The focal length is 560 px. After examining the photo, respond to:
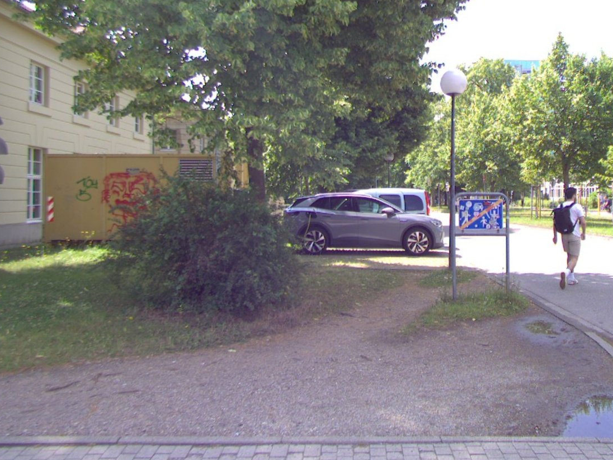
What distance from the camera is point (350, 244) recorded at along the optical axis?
14.8 m

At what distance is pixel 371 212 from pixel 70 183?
8.97m

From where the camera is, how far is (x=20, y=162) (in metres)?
21.5

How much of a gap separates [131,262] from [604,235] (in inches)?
665

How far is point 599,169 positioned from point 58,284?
84.2 feet

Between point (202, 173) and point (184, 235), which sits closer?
point (184, 235)

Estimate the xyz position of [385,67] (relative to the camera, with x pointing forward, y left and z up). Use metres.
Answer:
(7.10, -1.04, 2.05)

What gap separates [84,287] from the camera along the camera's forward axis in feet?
28.5

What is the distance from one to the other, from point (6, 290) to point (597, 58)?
79.7 feet

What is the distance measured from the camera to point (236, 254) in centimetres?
662

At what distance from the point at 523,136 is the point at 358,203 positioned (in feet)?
44.7

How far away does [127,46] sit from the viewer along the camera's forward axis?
636cm

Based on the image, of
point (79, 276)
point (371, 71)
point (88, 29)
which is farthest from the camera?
point (79, 276)

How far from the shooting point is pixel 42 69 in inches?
904

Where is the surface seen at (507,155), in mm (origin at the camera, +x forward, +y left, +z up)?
(36536, -13808, 4846)

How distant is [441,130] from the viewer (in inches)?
2402

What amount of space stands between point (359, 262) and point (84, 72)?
7305 mm

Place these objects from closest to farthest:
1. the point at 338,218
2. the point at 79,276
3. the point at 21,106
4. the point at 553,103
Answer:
the point at 79,276, the point at 338,218, the point at 21,106, the point at 553,103

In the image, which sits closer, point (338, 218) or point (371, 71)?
point (371, 71)

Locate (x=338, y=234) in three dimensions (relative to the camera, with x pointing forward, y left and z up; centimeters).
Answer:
(1477, -88, -10)

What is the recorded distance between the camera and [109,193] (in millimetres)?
16946

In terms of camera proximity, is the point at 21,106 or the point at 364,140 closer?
the point at 21,106

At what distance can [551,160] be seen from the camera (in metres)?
26.5
